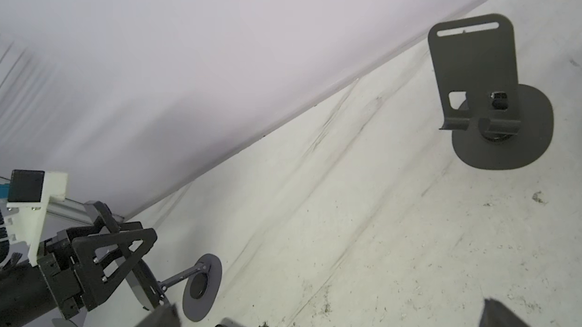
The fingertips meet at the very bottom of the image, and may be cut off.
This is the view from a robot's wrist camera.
Query: Which side of the fingers is the black stand near <499, 125> on, and how far over? Tell me briefly.
Result: Close to 13.7 centimeters right.
